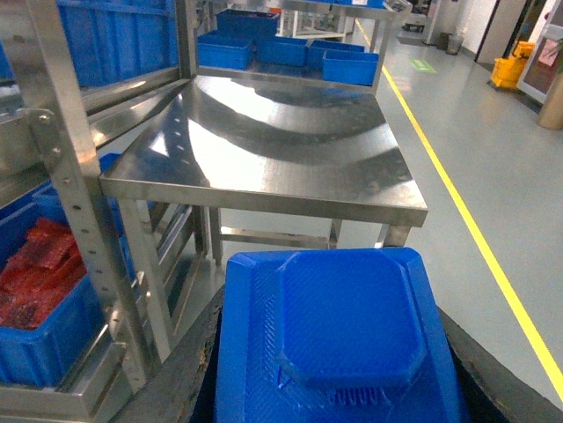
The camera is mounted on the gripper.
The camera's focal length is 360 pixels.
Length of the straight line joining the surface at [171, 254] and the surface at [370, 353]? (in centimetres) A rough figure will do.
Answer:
It's about 119 centimetres.
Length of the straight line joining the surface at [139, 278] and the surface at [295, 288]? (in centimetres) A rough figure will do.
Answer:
It's about 73 centimetres.
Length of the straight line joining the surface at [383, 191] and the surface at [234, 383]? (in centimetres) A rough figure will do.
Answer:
It's about 58 centimetres.
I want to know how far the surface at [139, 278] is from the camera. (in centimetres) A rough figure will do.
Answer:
Roughly 73 centimetres.
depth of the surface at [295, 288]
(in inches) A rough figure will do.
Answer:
Close to 3 inches.
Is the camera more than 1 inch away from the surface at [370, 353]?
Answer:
Yes
